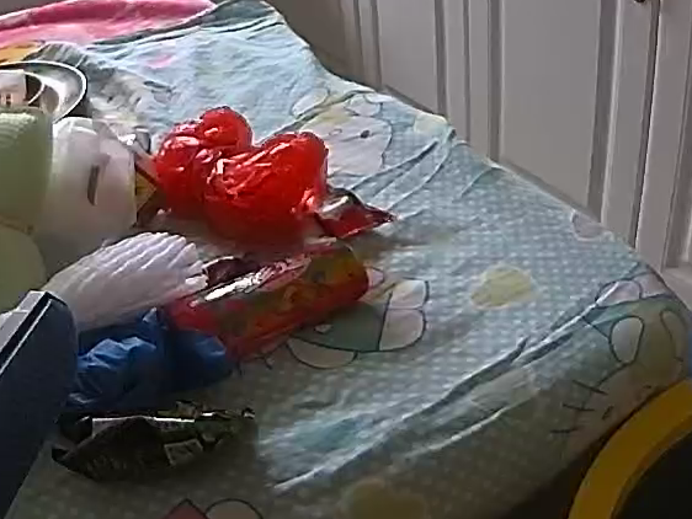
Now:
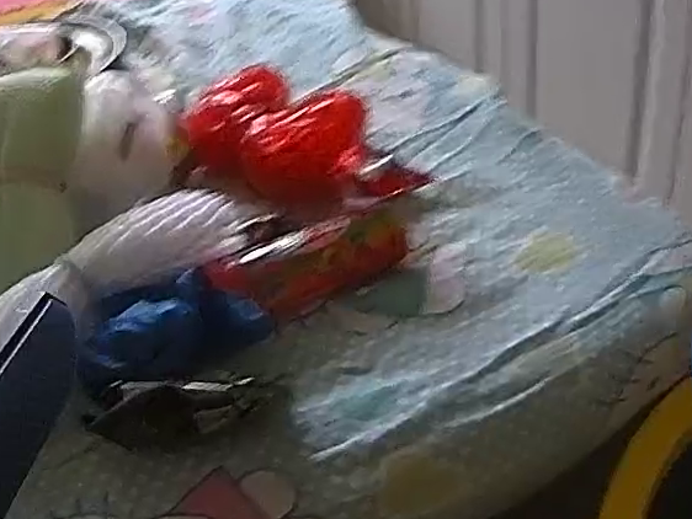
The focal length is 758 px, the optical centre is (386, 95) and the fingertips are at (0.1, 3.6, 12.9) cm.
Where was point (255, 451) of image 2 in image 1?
[220, 483]
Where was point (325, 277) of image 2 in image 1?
[287, 315]
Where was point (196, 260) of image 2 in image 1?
[160, 299]
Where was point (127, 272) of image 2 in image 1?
[95, 311]
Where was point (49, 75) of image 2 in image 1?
[17, 119]
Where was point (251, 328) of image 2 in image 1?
[215, 366]
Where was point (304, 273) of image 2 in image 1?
[266, 312]
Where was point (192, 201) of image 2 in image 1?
[157, 242]
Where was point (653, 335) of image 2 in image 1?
[607, 365]
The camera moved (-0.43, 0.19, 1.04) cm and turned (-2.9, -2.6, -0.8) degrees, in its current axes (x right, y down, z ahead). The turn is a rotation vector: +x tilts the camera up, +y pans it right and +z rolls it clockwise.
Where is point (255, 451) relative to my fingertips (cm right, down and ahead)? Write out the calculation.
Match in image 1: (220, 483)
Lens distortion: too large to triangulate
Estimated depth ≈ 24.5 cm
Right of the camera ≈ -4.7 cm
Down from the camera ≈ 12.7 cm
Offset = (right, down, depth) − fingertips = (-4.7, 12.7, 24.5) − (0.1, 3.6, 12.9) = (-4.8, 9.1, 11.6) cm
If I closed now, would that point be between the fingertips? no
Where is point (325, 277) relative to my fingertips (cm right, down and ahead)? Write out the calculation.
Match in image 1: (287, 315)
Lens distortion: small
With the camera's turn undone = (287, 315) rotated by (2.9, 2.6, 0.8) degrees = (320, 272)
Parallax in x = 320 − 325 = -5 px, too small to triangulate
Estimated depth ≈ 31.6 cm
Right of the camera ≈ -2.6 cm
Down from the camera ≈ 7.8 cm
Offset = (right, down, depth) − fingertips = (-2.6, 7.8, 31.6) − (0.1, 3.6, 12.9) = (-2.7, 4.2, 18.7) cm
If I closed now, would that point be between the fingertips? no
